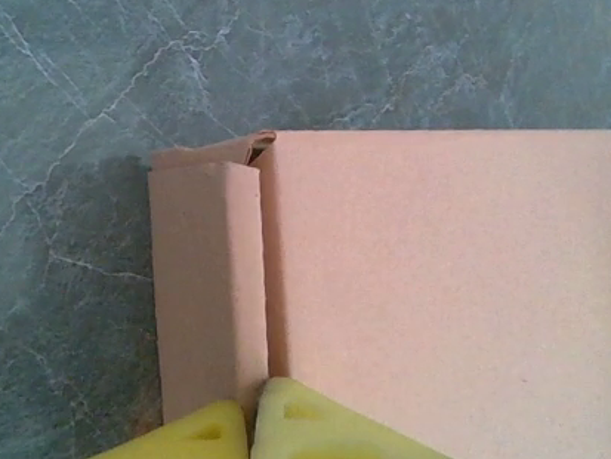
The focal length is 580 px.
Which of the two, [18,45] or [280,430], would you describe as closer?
[280,430]

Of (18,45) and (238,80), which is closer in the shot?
(18,45)

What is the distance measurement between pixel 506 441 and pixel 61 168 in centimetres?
11.3

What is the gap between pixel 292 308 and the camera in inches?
3.81

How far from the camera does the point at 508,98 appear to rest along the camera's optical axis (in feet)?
0.87

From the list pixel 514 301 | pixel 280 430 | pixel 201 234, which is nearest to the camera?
pixel 280 430

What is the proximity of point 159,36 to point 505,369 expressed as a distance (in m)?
0.11

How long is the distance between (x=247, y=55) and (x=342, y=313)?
0.07m

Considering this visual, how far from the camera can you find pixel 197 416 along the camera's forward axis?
8.2cm

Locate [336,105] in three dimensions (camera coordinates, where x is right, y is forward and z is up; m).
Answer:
(0.009, 0.172, 0.037)

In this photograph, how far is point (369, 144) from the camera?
0.11 m

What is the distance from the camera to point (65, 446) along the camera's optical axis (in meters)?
0.11

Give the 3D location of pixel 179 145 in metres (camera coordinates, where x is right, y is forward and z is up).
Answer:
(-0.028, 0.129, 0.019)

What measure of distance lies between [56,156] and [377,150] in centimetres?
6.1

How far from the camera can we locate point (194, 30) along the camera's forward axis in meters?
0.13

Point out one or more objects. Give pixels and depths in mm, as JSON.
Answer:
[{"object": "paper box", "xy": [457, 289], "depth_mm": 126}]

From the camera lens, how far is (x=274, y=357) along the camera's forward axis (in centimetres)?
9.7

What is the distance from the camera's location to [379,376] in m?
0.11
